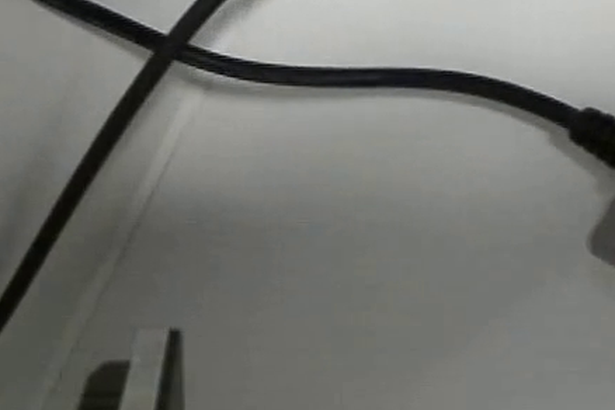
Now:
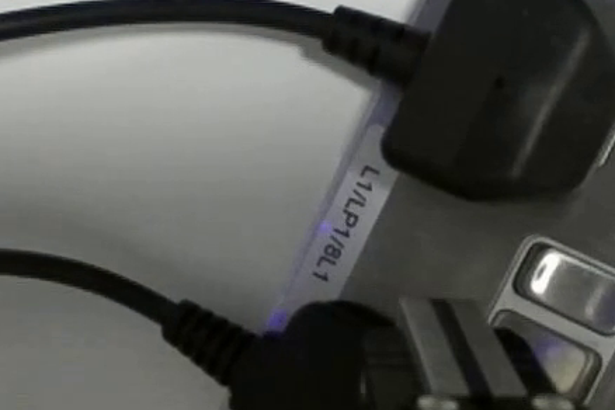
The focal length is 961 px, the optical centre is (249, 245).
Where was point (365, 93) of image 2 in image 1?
out of view
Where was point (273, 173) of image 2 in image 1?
out of view
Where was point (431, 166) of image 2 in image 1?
out of view
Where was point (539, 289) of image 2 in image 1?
out of view
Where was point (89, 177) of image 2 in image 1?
[503, 17]
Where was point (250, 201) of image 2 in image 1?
out of view
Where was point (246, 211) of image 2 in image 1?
out of view
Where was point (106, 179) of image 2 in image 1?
[518, 18]
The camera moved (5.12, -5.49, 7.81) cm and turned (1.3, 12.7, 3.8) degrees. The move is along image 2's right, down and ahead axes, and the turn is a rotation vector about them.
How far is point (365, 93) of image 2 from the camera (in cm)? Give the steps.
Match in image 1: out of view, so can't triangulate
Depth ≈ 23.8 cm
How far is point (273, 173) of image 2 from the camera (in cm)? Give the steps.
Match in image 1: out of view, so can't triangulate
Depth ≈ 24.5 cm
